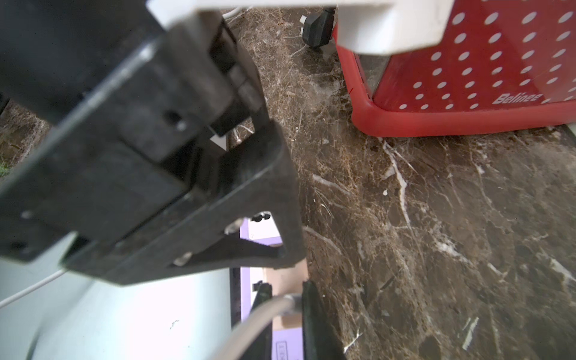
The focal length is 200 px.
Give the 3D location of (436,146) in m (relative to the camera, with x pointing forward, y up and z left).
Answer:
(0.227, 0.034, -0.169)

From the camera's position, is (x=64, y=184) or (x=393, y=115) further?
(x=393, y=115)

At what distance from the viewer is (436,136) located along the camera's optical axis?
0.233m

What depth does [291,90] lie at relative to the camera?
27.2cm

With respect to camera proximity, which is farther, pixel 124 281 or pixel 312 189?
pixel 312 189

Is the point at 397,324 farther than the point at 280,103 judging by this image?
No

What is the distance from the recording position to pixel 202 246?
62mm

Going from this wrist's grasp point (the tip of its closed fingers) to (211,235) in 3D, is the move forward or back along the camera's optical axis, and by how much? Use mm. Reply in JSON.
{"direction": "back", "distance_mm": 36}

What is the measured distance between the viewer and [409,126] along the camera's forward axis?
0.205 metres

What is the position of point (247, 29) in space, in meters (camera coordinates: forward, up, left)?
(0.333, 0.229, 0.064)

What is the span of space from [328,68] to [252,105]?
26.1 cm

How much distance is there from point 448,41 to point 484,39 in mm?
24

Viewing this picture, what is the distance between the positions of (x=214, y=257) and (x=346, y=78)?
0.758 ft

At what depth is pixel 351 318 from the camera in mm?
166

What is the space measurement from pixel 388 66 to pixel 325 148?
93 millimetres

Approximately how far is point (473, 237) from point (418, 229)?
4.9 centimetres

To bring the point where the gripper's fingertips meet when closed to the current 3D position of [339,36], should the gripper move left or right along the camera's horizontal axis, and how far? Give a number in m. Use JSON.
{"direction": "right", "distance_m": 0.021}

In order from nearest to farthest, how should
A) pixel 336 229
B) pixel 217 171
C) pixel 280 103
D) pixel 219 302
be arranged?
1. pixel 217 171
2. pixel 219 302
3. pixel 336 229
4. pixel 280 103

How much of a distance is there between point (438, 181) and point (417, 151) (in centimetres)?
3.7

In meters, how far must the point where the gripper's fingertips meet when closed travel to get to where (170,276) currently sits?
0.052

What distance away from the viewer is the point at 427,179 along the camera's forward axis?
21.2 cm

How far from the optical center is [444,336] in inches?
6.23

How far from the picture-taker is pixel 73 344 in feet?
0.506

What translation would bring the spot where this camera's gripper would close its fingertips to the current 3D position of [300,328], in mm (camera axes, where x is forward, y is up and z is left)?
(44, -46, -9)

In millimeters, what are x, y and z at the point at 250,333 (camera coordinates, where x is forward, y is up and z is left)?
(65, -46, 12)

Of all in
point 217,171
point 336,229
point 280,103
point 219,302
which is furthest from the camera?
point 280,103

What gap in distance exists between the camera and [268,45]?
31.3 cm
